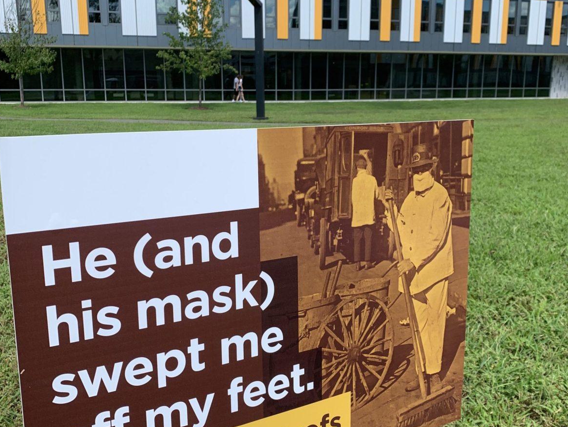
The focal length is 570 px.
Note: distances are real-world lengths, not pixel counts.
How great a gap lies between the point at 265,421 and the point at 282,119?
55.7 feet

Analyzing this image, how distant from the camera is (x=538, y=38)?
3899 centimetres

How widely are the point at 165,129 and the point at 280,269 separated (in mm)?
12880

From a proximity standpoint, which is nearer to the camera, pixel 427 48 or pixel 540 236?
pixel 540 236

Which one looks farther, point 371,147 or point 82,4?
point 82,4

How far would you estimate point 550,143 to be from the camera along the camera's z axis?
437 inches

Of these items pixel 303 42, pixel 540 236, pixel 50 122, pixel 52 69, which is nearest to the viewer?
pixel 540 236

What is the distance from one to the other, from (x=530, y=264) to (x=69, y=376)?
11.6ft

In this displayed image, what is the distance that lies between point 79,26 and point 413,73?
68.6 ft

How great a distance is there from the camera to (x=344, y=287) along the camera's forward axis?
1.97 meters

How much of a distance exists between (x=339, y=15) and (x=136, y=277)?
3479cm

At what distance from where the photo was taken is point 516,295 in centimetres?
368

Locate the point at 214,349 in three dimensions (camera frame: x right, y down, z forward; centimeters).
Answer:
(-22, 42, 175)

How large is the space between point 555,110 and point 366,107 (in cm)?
828

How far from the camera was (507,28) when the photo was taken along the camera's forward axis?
38.0 meters

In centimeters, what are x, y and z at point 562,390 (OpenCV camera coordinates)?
(132, 84, 269)

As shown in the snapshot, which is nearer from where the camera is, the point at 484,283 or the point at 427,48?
the point at 484,283

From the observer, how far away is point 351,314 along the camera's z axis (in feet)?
6.60

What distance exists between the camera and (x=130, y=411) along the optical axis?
1652 millimetres

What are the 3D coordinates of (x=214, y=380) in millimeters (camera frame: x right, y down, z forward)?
(-216, 522, 1775)

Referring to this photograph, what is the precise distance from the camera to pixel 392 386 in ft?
7.08

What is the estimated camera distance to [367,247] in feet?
6.57

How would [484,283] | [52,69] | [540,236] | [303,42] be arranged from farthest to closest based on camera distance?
[303,42] > [52,69] > [540,236] > [484,283]
